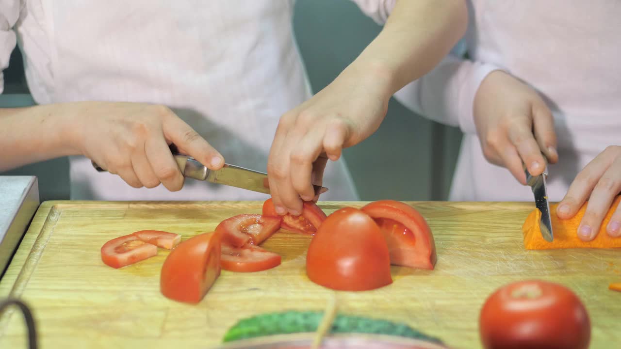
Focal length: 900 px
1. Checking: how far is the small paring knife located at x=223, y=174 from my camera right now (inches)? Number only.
31.8
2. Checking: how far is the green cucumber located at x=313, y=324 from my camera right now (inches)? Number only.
25.5
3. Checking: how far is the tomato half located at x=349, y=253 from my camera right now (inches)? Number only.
27.2
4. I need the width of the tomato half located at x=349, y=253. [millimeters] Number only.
70
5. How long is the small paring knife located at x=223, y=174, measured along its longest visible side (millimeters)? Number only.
212
